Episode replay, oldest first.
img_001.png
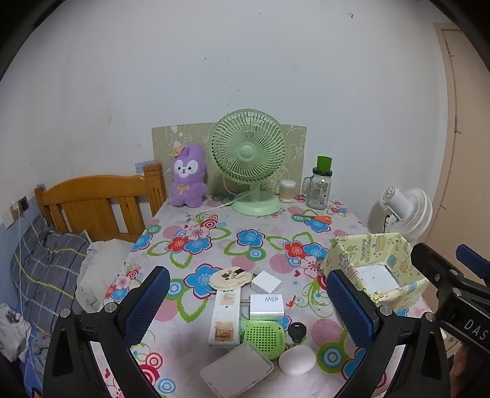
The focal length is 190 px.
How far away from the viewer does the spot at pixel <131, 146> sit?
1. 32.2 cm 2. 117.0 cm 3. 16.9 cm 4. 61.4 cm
4. 61.4 cm
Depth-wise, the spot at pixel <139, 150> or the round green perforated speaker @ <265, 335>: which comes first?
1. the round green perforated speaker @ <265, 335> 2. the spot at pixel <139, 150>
1. the round green perforated speaker @ <265, 335>
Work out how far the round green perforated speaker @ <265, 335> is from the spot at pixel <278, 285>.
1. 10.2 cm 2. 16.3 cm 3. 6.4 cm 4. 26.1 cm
1. 10.2 cm
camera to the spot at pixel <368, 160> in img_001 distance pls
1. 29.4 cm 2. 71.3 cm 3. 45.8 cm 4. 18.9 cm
2. 71.3 cm
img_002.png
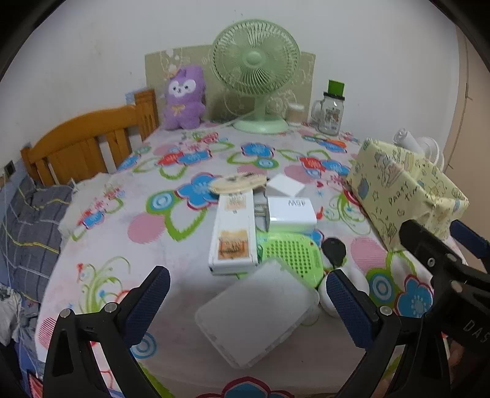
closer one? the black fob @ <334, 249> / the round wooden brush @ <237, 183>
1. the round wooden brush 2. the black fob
2. the black fob
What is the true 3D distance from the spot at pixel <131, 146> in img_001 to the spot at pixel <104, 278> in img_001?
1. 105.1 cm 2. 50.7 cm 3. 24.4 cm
2. 50.7 cm
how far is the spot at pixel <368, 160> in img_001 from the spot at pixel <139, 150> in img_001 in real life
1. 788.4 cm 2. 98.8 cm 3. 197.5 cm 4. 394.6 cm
2. 98.8 cm
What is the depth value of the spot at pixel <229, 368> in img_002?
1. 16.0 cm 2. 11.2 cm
2. 11.2 cm
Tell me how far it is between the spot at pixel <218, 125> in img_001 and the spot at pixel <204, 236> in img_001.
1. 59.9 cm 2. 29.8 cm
2. 29.8 cm
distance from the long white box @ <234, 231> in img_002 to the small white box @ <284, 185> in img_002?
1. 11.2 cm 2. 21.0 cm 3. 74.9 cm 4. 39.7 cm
1. 11.2 cm
